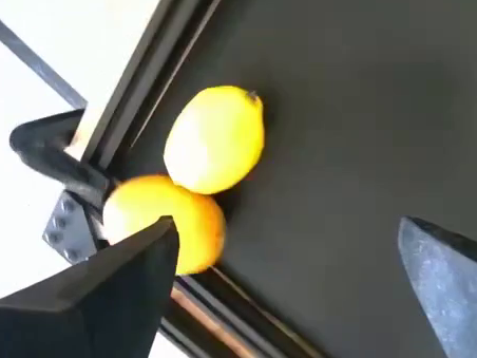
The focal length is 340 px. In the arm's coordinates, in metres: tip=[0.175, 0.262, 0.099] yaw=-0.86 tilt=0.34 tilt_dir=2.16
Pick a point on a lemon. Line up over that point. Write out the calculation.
Lemon: at (216, 136)
Going straight down, the gripper lands at: (333, 159)
Error right in the image ≈ -0.050 m
Error up in the image ≈ 0.018 m
Image right, in the arm's axes = (cos(yaw), sin(yaw)) = (cos(-0.86), sin(-0.86)) = (0.652, -0.758)
Image up, in the arm's axes = (-sin(yaw), cos(yaw)) = (0.758, 0.652)
Move = error right × image right + error up × image up = -0.050 × (0.652, -0.758) + 0.018 × (0.758, 0.652) = (-0.019, 0.050) m
New position = tip + move = (0.175, 0.262) + (-0.019, 0.050) = (0.156, 0.312) m
Distance to move = √((-0.019)² + 0.050²) = 0.053 m
Lined up before the move (within 0.02 m)? 0.053 ≥ 0.02, so no
